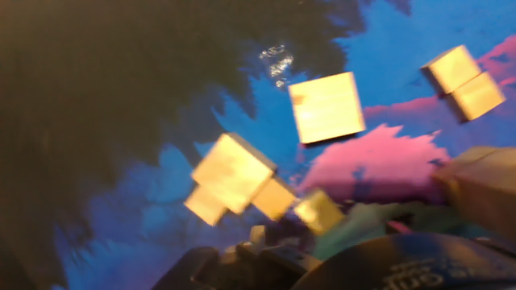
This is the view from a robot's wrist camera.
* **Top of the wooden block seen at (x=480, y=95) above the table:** 1.2 inches.
